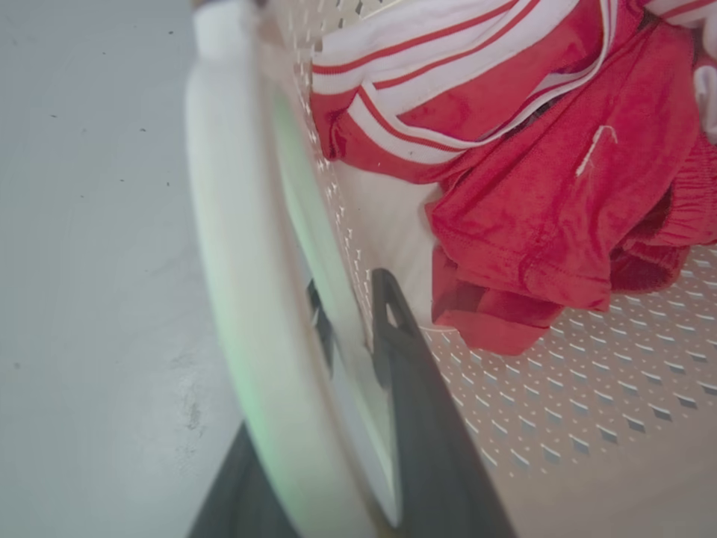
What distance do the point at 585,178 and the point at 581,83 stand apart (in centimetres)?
4.7

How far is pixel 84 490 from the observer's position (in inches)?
9.69

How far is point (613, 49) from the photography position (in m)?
0.172

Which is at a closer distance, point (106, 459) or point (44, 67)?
point (44, 67)

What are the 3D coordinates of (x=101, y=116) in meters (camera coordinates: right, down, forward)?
(-0.138, -0.081, 0.191)

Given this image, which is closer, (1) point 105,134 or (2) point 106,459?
(1) point 105,134

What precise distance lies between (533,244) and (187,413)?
0.233m

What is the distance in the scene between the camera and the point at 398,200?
214mm

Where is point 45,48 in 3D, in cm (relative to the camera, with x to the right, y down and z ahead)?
(-16.2, -11.4, 17.9)

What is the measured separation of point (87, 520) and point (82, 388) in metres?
0.105

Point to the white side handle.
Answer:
(222, 225)

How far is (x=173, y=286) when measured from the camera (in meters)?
0.218

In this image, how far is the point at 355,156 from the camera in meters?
0.197

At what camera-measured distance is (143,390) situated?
0.759ft

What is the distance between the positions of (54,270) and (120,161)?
0.251ft

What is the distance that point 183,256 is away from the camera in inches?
8.44

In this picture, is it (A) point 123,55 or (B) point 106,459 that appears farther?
(B) point 106,459

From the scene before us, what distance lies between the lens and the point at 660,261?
7.96 inches
